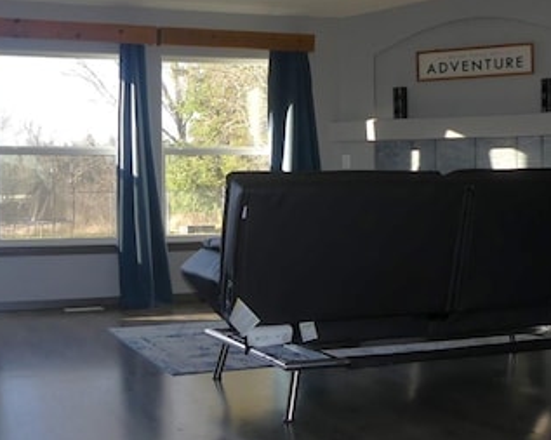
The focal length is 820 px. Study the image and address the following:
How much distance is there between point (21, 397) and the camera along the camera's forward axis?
350 cm

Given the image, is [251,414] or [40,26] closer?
[251,414]

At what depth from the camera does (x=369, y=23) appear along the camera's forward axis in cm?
730

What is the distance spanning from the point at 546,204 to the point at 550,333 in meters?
0.87

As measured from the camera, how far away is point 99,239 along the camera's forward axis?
6.75 m

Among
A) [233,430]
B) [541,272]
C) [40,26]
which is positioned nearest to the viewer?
[233,430]

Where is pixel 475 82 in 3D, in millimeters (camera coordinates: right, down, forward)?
(1682, -1163, 6967)

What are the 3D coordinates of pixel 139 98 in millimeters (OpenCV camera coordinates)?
(-1117, -1002, 6635)

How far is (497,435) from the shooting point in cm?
301

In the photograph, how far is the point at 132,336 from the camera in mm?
5014

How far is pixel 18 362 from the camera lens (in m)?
4.26

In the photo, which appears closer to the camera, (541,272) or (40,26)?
(541,272)

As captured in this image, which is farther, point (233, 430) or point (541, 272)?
point (541, 272)

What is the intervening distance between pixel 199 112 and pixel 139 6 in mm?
1046

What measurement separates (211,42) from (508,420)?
4.58 meters

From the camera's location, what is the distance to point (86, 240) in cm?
670

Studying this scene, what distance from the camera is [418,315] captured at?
348cm

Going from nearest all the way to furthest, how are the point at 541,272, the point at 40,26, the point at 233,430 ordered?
the point at 233,430 → the point at 541,272 → the point at 40,26

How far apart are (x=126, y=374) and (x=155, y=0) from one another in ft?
12.4

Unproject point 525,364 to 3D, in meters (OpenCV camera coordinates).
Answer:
(1.27, 0.73, 4.28)

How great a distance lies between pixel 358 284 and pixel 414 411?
57 cm

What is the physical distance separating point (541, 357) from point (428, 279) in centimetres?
145

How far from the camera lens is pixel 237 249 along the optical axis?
3.02 metres
